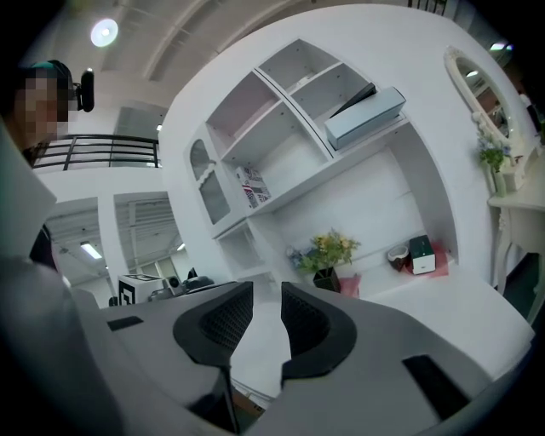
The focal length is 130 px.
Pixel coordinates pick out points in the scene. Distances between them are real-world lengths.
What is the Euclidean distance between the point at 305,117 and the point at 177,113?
Roughly 82.1 in in a straight line.
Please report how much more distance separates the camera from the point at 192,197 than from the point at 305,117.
Approximately 33.5 in.
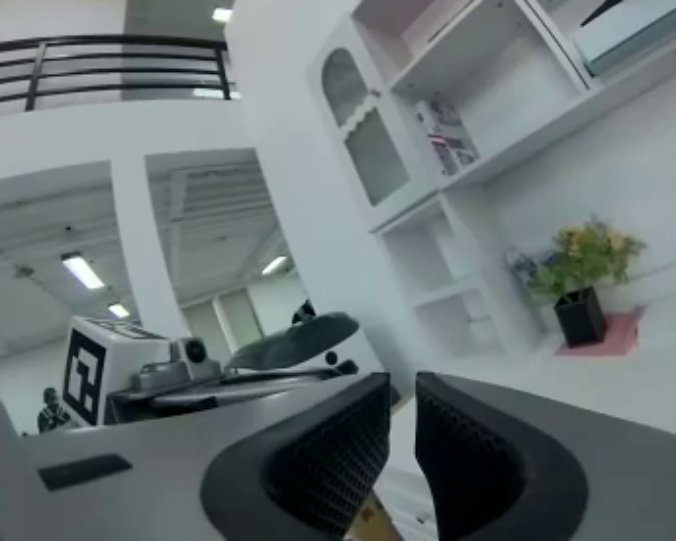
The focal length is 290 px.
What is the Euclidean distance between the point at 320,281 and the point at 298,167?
Roughly 26.8 in in a straight line.
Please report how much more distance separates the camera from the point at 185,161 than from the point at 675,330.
Approximately 65.1 in.
